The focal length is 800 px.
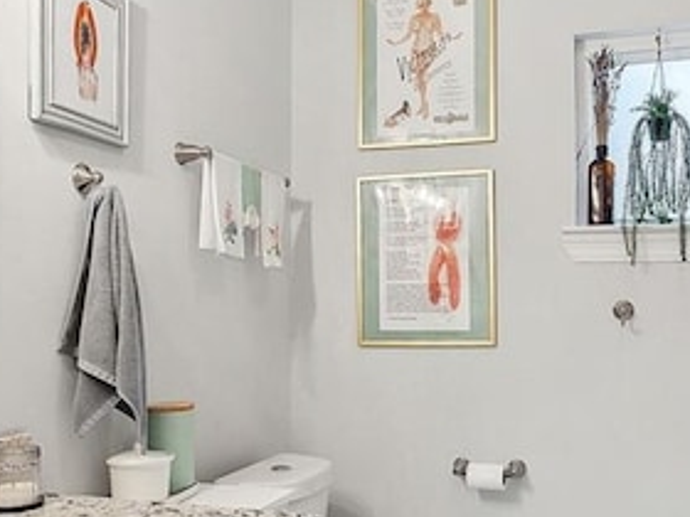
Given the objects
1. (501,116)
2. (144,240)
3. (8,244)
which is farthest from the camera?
(501,116)

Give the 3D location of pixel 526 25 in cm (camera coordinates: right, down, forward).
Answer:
(50, -64, 223)

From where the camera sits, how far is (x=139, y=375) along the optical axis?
4.95ft

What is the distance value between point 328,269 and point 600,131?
0.86m

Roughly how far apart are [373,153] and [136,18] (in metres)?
0.81

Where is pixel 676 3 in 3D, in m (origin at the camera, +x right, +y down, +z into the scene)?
(0.87, -0.66, 2.10)

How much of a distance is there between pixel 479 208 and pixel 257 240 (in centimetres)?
63

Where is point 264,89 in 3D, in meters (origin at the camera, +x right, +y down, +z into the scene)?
(-0.22, -0.47, 2.30)

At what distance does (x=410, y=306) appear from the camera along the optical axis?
90.1 inches

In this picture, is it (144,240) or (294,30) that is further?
(294,30)

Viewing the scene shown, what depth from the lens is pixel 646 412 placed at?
2038 mm

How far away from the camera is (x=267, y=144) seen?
2.30 meters

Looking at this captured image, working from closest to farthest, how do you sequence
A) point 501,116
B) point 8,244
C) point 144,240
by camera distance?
1. point 8,244
2. point 144,240
3. point 501,116

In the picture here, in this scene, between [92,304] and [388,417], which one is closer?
[92,304]

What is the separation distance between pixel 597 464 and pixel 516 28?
1210mm

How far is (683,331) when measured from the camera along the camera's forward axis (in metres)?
2.02

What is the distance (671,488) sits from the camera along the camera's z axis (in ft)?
6.58

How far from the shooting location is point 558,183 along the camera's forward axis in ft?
7.09

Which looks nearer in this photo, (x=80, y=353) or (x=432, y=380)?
(x=80, y=353)

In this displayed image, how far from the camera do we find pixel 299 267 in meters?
2.41

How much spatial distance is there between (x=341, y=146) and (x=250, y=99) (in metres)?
0.32

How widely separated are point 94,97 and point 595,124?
1.30 m

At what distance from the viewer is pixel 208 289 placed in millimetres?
1978
